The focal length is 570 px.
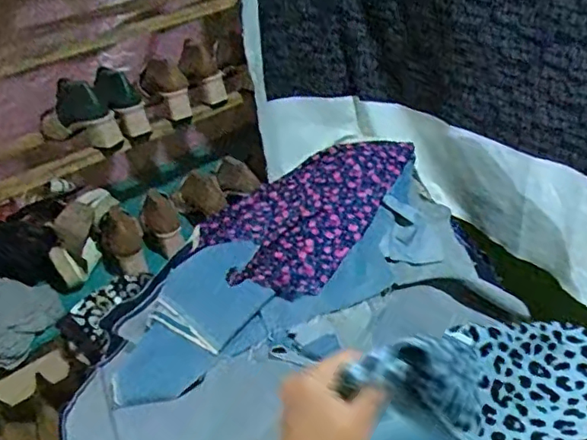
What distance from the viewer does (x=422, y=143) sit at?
1.29m

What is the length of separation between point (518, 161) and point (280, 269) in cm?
52.5

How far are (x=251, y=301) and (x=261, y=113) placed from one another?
0.57 metres

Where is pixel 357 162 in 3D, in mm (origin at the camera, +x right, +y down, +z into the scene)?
(115, -103, 1021)

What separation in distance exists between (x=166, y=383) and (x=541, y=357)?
528 mm

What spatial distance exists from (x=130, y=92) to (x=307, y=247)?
1.885 feet

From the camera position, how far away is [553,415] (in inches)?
27.31

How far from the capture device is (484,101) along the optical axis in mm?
1085

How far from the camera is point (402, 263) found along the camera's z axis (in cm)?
90.5

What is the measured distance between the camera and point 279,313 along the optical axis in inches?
32.67

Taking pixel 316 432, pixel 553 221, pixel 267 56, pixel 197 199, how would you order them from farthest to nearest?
pixel 197 199, pixel 267 56, pixel 553 221, pixel 316 432

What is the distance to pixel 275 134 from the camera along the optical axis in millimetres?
1320

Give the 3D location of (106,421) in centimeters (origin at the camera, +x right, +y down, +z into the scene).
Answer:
(-29.3, 31.5, 89.2)

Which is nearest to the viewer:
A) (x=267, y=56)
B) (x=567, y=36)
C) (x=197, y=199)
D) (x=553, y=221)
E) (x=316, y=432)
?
(x=316, y=432)

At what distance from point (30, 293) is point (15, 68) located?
1.468 ft

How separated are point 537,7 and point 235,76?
681 mm

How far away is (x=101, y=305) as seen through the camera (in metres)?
1.12

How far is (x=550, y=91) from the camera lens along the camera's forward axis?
959 mm

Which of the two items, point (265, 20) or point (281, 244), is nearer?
point (281, 244)

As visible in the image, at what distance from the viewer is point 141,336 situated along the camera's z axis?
93.0cm

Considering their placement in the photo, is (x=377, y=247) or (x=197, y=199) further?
(x=197, y=199)

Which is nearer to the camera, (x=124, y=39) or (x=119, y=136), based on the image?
(x=119, y=136)

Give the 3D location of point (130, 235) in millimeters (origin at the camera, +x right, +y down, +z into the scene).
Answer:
(-348, 33, 1220)
